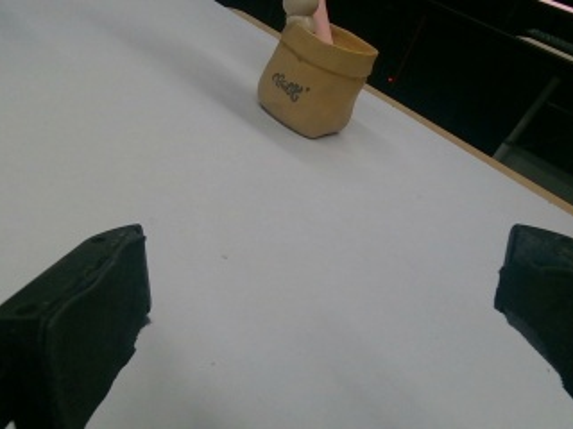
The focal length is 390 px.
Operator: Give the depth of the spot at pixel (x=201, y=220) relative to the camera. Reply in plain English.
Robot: The depth is 8.2 in.
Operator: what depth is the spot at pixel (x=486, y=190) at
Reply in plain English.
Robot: It's 14.2 in away.
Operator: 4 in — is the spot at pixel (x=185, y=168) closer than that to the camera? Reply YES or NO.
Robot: NO
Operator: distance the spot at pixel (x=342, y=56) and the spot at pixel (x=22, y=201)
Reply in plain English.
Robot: Estimated: 8.9 in.
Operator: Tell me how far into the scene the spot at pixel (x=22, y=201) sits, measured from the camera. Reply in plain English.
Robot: Estimated at 7.1 in.
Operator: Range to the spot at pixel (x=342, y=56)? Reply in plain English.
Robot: About 11.3 in from the camera.
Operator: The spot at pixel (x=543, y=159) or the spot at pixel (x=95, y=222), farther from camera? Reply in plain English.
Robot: I think the spot at pixel (x=543, y=159).
